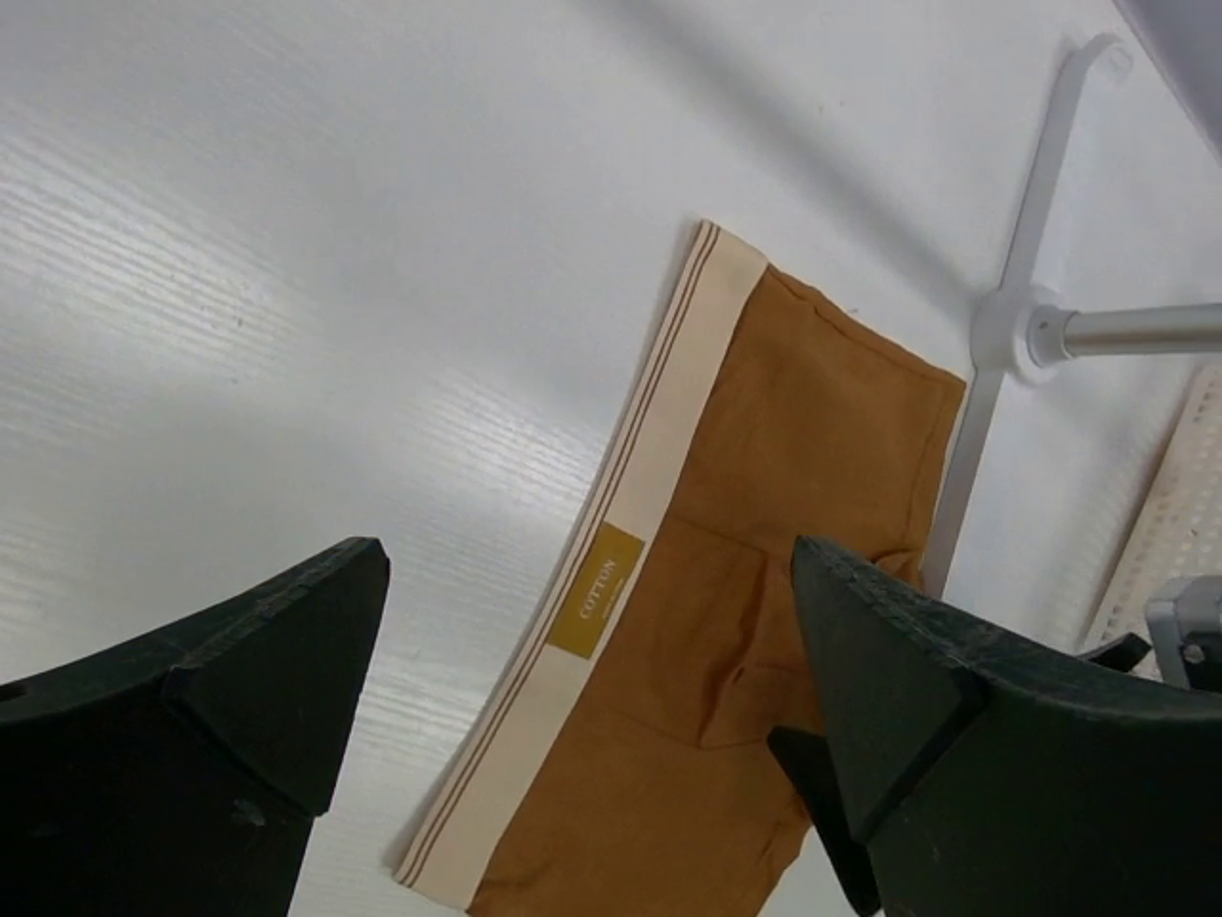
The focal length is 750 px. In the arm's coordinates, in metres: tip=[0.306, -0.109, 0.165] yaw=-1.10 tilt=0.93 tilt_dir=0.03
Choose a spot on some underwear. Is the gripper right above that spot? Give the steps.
Underwear: at (617, 788)
Going straight down, the gripper lands at: (401, 484)
Offset right in the image: about 0.095 m
Offset up in the image: about -0.147 m
Image right, in the arm's axes = (cos(yaw), sin(yaw)) = (cos(-1.10), sin(-1.10)) = (0.454, -0.891)
Image up, in the arm's axes = (-sin(yaw), cos(yaw)) = (0.891, 0.454)
Move = offset right * image right + offset up * image up = 0.095 * (0.454, -0.891) + (-0.147) * (0.891, 0.454) = (-0.088, -0.151) m
New position = tip + move = (0.306, -0.109) + (-0.088, -0.151) = (0.218, -0.260) m
Distance to move = sqrt((-0.088)^2 + (-0.151)^2) = 0.175 m
Lined up (within 0.02 m)? 0.175 >= 0.02, so no
